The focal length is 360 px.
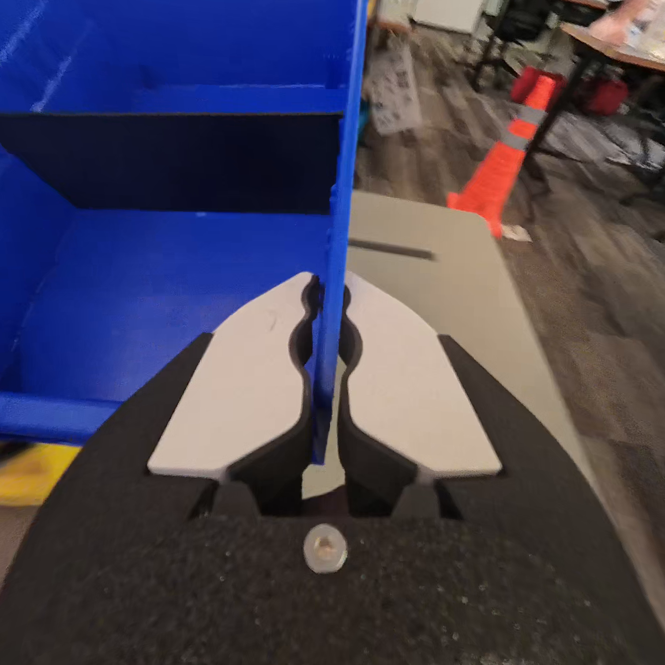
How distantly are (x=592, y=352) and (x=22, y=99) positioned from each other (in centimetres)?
182.7

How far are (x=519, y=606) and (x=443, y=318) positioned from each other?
0.493 meters

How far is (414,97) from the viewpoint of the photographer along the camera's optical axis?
200.3 cm

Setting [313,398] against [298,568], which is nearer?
[298,568]

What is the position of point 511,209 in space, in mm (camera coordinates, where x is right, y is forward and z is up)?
(1092, 2101, 759)

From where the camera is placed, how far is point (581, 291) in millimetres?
1729

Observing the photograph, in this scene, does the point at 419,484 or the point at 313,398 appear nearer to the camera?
the point at 419,484

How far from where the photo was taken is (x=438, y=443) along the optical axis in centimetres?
7.0

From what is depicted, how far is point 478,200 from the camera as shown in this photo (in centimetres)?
181.1

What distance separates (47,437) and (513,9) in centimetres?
484.7

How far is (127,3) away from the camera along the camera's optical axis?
0.226 metres

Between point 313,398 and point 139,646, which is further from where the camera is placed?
point 313,398

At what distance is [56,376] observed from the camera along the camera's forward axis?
0.670ft

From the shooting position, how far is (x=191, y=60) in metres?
0.259

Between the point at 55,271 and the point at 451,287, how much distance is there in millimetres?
501

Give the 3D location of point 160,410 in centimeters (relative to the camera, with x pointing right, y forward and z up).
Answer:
(-3.5, 7.5, -1.5)

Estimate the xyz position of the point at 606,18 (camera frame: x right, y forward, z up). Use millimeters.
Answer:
(1601, 1911, 1833)

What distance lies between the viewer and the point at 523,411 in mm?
76

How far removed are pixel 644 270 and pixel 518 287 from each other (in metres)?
0.896

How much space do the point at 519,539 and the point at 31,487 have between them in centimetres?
32.8

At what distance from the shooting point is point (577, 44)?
212.0 cm
